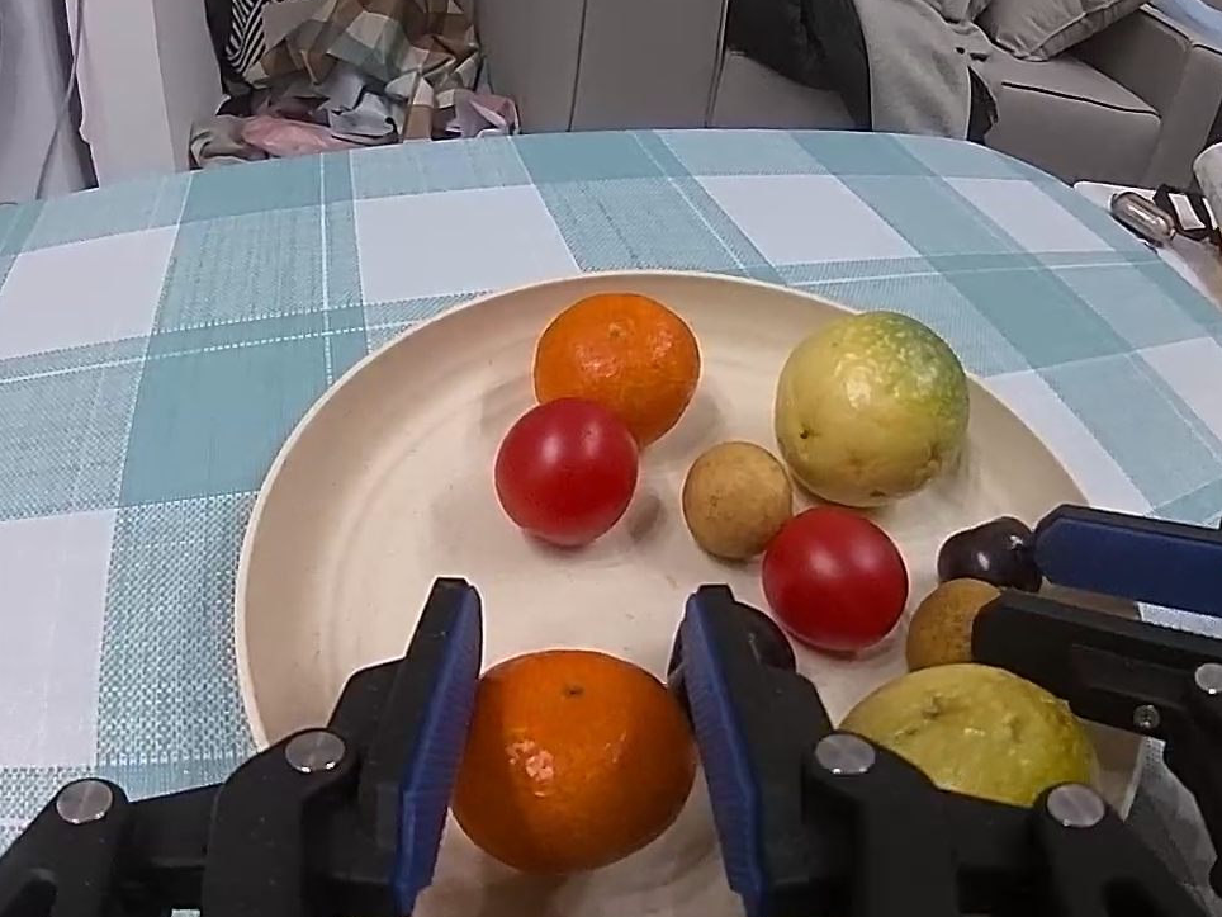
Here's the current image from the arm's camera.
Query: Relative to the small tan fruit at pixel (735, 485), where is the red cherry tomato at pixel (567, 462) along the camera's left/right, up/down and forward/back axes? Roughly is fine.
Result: Left: 0.04 meters, up: 0.01 meters, back: 0.01 meters.
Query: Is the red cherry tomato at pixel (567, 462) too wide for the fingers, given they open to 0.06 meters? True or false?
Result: False.
